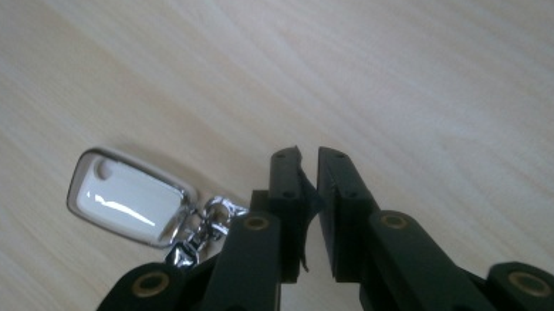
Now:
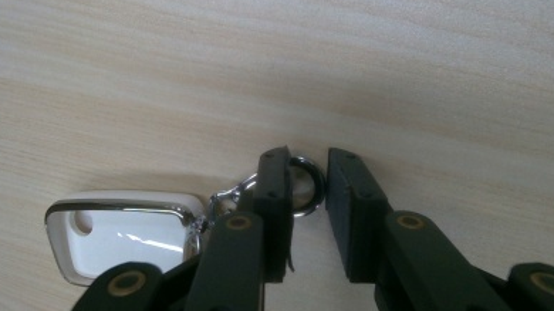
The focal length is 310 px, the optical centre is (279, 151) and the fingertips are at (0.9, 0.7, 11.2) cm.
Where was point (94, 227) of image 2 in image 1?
[111, 177]
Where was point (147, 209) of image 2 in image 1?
[159, 181]
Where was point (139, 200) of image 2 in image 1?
[158, 173]
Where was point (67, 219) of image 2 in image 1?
[93, 162]
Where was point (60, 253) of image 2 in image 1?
[74, 186]
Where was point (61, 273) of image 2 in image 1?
[66, 201]
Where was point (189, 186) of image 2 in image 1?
[192, 179]
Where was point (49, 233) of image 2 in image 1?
[76, 169]
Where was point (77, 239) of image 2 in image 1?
[92, 179]
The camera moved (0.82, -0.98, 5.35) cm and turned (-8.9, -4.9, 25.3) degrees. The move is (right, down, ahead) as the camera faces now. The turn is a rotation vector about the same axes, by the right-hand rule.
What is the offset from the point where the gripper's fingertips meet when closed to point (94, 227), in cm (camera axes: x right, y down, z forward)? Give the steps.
Same point in image 1: (111, 177)
Lens distortion: small
With the camera's turn undone = (111, 177) rotated by (8.9, 4.9, -25.3) degrees = (161, 190)
Disparity in x = 161 - 94 = 67 px
Pixels from centre = 161 - 279 = -118 px
Depth = (focal length × move right - pixels from centre × move ahead) / disparity = (310 × 0.82 - (-118) × 5.35) / 67 = (254.2 - (-631.3)) / 67 = 885.5 / 67 = 13.2 cm
Right of the camera = (x - centre x) × depth / focal length = (94 - 279) × 13.2 / 310 = -7.9 cm
Down from the camera = (y - centre y) × depth / focal length = (227 - 151) × 13.2 / 310 = 3.2 cm
From the fingertips = (right, down, depth) - fingertips = (-7.9, 3.2, 13.2) - (0.9, 0.7, 11.2) = (-8.8, 2.5, 2.0) cm
Would the fingertips close on that exact spot? no
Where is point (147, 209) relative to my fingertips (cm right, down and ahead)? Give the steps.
Same point in image 1: (159, 181)
Lens distortion: small
With the camera's turn undone = (159, 181) rotated by (8.9, 4.9, -25.3) degrees = (202, 175)
Disparity in x = 202 - 147 = 55 px
Pixels from centre = 202 - 279 = -77 px
Depth = (focal length × move right - pixels from centre × move ahead) / disparity = (310 × 0.82 - (-77) × 5.35) / 55 = (254.2 - (-411.95)) / 55 = 666.15 / 55 = 12.1 cm
Right of the camera = (x - centre x) × depth / focal length = (147 - 279) × 12.1 / 310 = -5.2 cm
Down from the camera = (y - centre y) × depth / focal length = (209 - 151) × 12.1 / 310 = 2.3 cm
From the fingertips = (right, down, depth) - fingertips = (-5.2, 2.3, 12.1) - (0.9, 0.7, 11.2) = (-6.1, 1.6, 0.9) cm
Would the fingertips close on that exact spot? no
